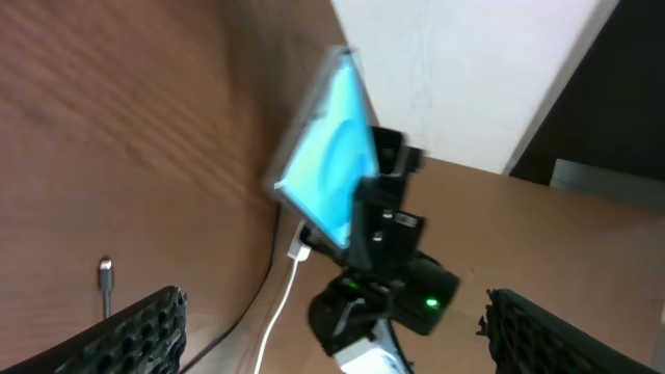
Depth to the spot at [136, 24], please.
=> roughly 27.9 cm
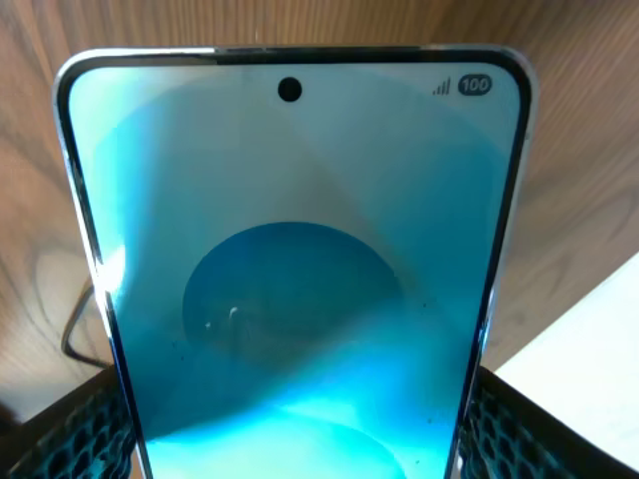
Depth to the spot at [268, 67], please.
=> roughly 6.4 cm
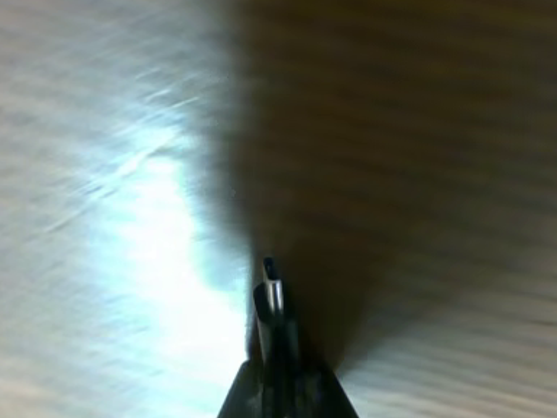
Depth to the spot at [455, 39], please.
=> roughly 6.2 cm
